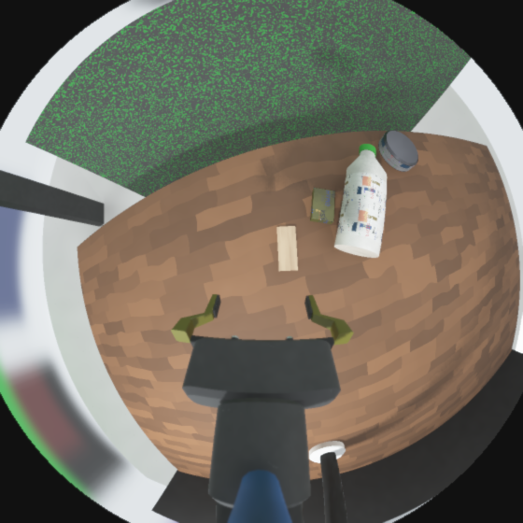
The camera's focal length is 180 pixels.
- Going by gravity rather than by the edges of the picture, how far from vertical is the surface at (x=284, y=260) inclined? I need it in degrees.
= 90
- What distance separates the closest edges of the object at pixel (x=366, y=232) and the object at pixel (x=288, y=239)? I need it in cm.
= 6
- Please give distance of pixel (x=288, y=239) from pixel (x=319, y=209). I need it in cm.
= 7
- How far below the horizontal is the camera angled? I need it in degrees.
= 83
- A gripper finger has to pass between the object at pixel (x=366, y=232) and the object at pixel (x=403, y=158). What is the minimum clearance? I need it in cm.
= 4
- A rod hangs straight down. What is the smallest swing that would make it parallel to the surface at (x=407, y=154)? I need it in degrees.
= 90
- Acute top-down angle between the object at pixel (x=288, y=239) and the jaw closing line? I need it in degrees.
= 87
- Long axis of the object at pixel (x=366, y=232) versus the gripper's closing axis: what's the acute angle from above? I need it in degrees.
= 76
